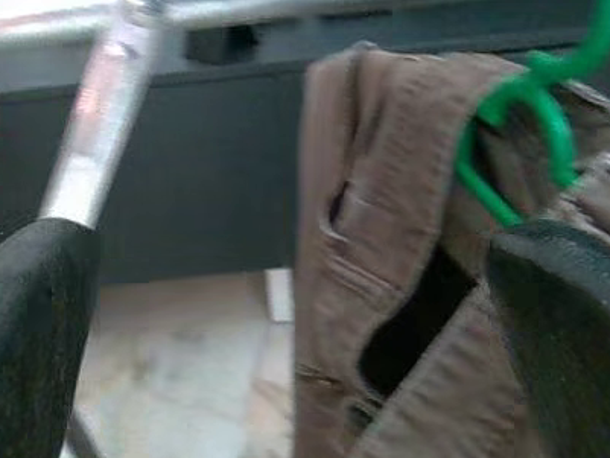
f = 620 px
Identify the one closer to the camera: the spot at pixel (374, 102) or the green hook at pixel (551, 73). The green hook at pixel (551, 73).
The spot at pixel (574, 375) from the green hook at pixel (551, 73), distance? 0.125 meters.
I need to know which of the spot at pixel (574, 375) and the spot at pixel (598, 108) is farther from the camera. The spot at pixel (598, 108).
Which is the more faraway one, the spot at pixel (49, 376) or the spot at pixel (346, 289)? The spot at pixel (346, 289).
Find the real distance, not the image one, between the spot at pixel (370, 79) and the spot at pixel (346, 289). 0.087 meters.
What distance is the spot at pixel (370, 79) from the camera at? 0.238 meters.
